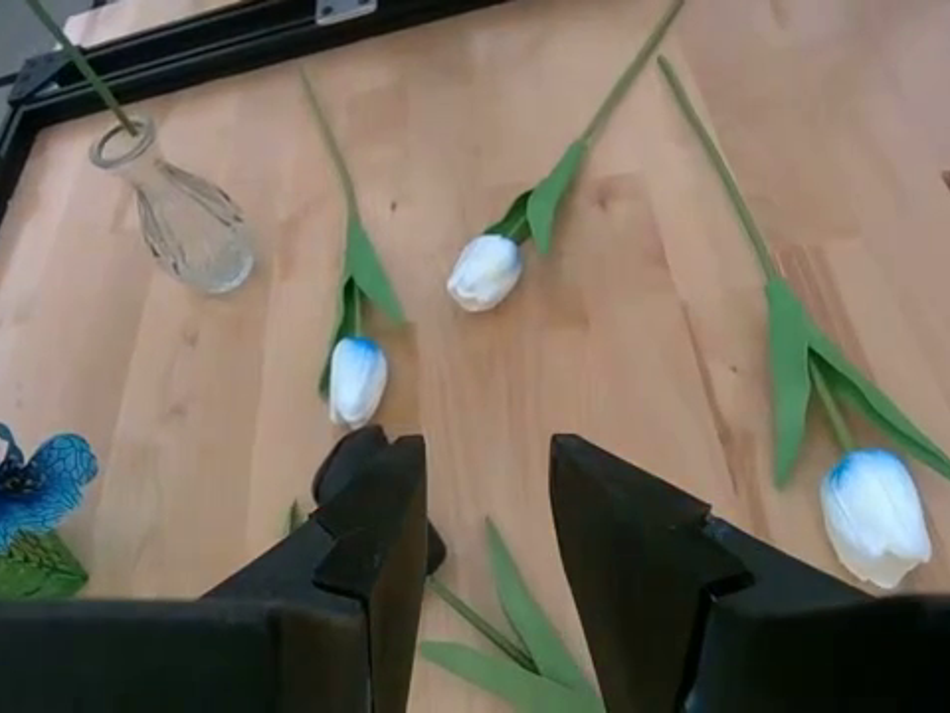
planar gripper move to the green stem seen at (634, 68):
Right 12.9 cm; up 9.6 cm
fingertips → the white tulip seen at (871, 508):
20.5 cm
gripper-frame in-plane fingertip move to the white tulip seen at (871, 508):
Right 15.6 cm; down 7.7 cm
